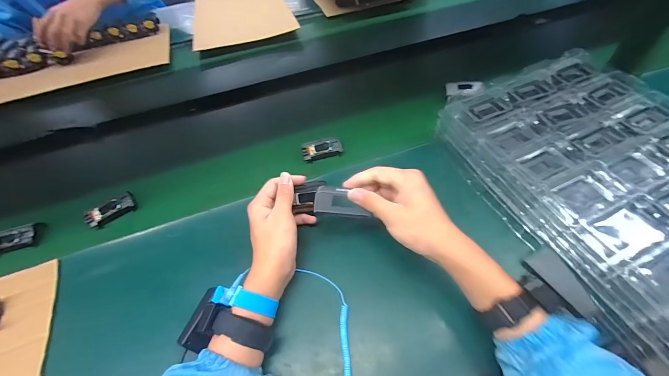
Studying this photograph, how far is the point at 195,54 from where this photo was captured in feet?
2.703

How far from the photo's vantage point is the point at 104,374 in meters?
0.365

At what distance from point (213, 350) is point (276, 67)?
0.775 m

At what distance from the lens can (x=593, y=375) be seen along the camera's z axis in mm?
249

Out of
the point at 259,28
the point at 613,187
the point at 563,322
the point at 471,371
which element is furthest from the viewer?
the point at 259,28

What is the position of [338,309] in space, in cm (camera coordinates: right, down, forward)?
(0.5, 15.3, 37.1)

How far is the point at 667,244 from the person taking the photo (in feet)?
1.128

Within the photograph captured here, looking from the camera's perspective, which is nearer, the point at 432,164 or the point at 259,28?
the point at 432,164

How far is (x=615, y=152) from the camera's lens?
1.403 ft

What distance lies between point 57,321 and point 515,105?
2.411 ft

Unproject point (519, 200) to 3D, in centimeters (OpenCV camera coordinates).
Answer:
(25.9, 1.8, 41.2)

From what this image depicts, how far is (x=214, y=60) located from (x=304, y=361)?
790 millimetres

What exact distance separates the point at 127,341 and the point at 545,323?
0.492 meters

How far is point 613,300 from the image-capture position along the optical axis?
335 millimetres

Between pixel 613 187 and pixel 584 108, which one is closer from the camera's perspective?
pixel 613 187

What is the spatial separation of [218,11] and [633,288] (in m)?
1.183

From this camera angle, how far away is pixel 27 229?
1.553 ft

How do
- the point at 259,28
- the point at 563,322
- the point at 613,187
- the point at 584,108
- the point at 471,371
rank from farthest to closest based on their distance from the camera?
the point at 259,28
the point at 584,108
the point at 613,187
the point at 471,371
the point at 563,322

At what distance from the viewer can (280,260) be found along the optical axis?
14.02 inches

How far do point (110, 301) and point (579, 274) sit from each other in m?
0.596

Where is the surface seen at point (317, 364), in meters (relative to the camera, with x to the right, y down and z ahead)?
(-0.020, 0.208, 0.345)

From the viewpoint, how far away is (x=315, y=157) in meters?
0.532

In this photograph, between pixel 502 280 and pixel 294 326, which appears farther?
pixel 294 326
